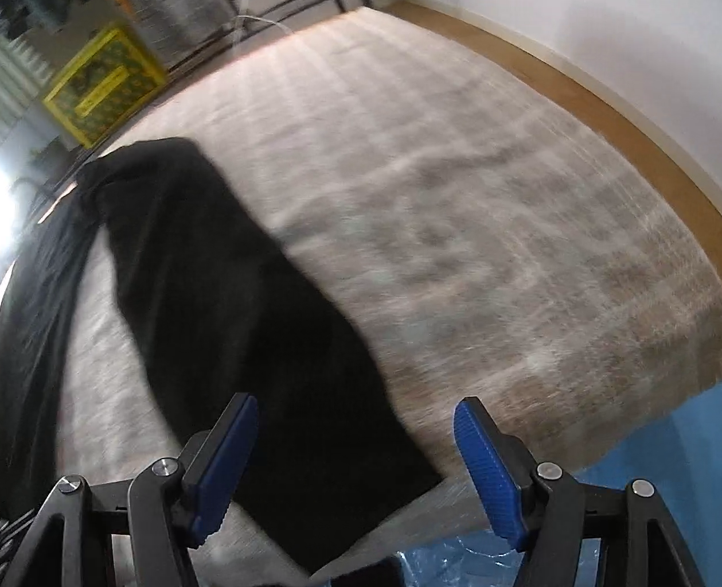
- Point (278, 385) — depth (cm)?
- 17.3 cm.
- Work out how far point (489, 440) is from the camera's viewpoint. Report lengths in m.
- 0.086 m.
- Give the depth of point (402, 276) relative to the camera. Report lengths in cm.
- 19.7 cm.
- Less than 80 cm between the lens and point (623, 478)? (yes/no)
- Yes.
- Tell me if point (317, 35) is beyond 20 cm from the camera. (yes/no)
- Yes.
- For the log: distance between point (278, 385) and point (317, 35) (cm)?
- 49.0 cm.
